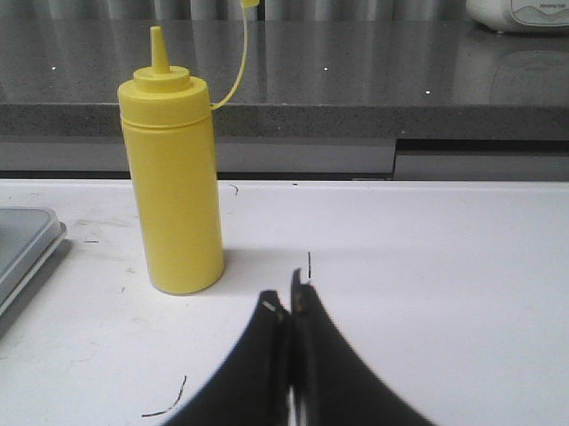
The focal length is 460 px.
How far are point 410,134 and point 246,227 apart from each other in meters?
0.211

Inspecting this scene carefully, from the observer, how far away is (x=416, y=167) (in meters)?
0.552

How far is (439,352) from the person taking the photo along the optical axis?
327mm

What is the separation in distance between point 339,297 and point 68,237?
0.875 feet

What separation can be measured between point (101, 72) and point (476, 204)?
507mm

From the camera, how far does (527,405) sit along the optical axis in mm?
289

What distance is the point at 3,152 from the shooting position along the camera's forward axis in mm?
549

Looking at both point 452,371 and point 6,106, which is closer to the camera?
point 452,371

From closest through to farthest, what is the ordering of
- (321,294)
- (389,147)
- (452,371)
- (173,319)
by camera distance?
(452,371), (173,319), (321,294), (389,147)

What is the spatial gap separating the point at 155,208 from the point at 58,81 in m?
0.355

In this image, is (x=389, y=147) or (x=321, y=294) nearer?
(x=321, y=294)

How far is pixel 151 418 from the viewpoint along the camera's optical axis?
0.283 meters

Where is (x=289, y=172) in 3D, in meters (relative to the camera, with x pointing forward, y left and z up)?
(0.561, -0.006, 0.049)

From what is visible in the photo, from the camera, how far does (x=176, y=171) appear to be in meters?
0.318

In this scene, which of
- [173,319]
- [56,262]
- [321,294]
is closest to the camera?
[173,319]

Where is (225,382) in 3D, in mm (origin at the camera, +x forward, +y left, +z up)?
(75, 9, -27)

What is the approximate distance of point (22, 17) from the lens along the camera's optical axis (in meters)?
1.068

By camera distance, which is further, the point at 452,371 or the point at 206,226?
the point at 206,226

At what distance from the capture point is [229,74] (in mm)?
618

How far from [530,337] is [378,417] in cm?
32.4

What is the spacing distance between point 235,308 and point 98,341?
3.94 inches

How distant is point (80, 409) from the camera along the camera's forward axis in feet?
0.947

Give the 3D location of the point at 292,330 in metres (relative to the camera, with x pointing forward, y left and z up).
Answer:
(0.092, -0.002, -0.023)
